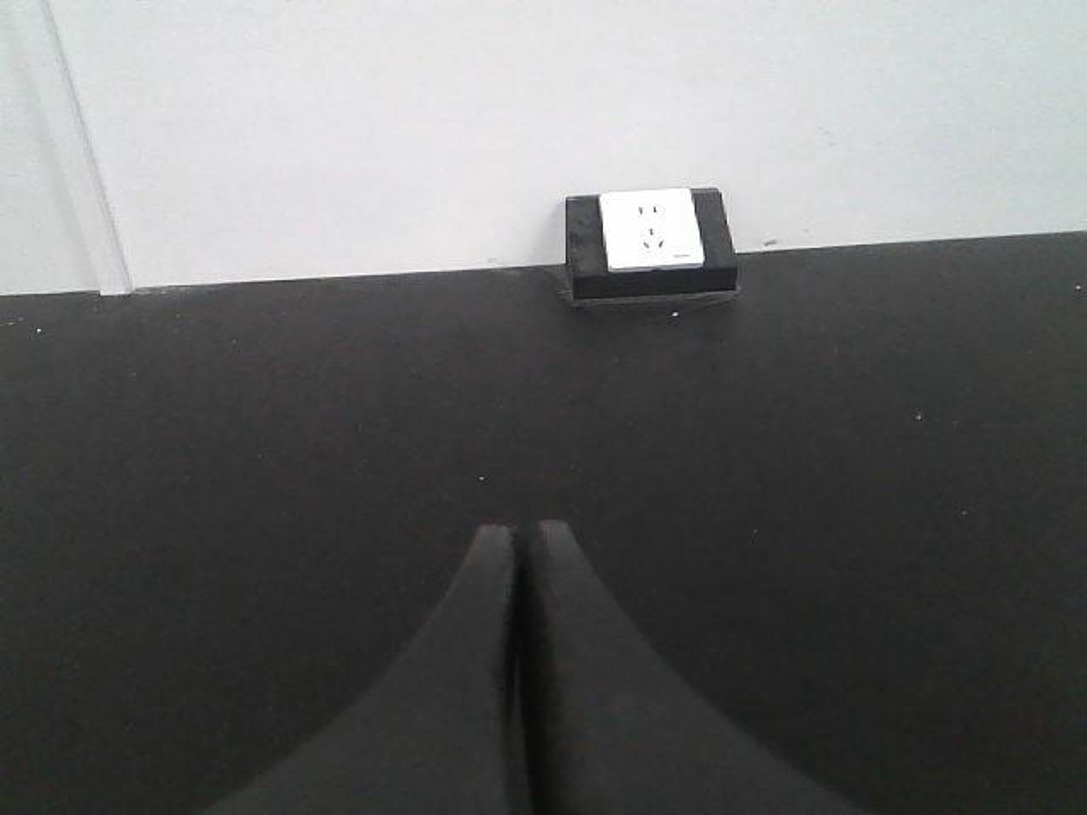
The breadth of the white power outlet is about 8.4 cm.
